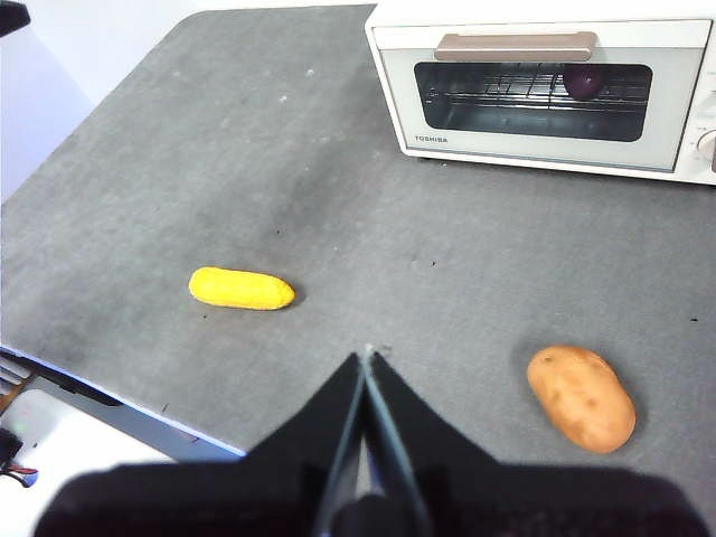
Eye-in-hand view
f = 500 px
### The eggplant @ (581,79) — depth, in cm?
The z-distance from the camera to the eggplant @ (581,79) is 46.2 cm.

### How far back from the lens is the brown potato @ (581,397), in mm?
The brown potato @ (581,397) appears at a camera distance of 382 mm.

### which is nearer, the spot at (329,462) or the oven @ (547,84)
Of the spot at (329,462) and the oven @ (547,84), the one in front from the camera's view is the spot at (329,462).

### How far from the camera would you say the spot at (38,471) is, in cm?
The camera is separated from the spot at (38,471) by 53.2 cm.

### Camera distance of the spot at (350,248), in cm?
Measured from the camera, the spot at (350,248) is 59.9 cm away.

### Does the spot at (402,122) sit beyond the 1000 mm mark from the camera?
no

